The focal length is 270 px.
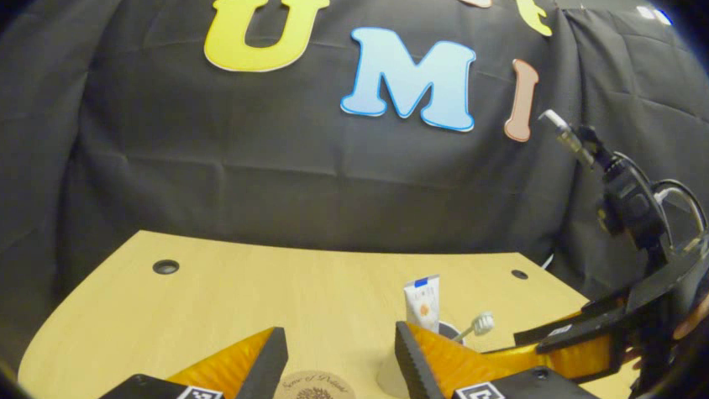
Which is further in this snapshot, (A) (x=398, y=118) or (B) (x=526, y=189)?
(B) (x=526, y=189)

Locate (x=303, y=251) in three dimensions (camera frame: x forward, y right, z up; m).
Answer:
(0.728, -0.141, -0.165)

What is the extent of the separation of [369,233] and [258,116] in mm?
537

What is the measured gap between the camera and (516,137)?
0.88 metres

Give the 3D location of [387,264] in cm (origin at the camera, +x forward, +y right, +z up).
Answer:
(72.4, 9.4, -20.3)

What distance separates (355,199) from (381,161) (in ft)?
0.51

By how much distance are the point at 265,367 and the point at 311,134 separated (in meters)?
0.73

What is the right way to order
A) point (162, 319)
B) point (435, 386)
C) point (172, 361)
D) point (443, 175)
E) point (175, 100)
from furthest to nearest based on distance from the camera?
point (443, 175), point (175, 100), point (162, 319), point (172, 361), point (435, 386)

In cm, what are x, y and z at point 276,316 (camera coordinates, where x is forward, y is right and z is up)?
(43.7, -14.1, -24.4)

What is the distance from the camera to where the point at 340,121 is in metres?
0.77

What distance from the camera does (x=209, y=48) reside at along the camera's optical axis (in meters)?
0.62

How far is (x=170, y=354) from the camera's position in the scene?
0.27m

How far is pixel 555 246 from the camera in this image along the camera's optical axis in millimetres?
1048

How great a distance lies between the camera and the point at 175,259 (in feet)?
1.77

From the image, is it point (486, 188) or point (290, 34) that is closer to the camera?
point (290, 34)

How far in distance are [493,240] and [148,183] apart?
128.4cm

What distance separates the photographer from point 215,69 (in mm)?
647

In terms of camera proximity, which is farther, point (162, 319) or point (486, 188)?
point (486, 188)

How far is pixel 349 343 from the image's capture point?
0.40 m

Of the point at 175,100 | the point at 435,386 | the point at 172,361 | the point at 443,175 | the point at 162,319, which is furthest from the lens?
the point at 443,175

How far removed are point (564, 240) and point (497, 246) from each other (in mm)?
429

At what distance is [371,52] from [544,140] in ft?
2.66

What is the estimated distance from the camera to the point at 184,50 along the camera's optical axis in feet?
1.98
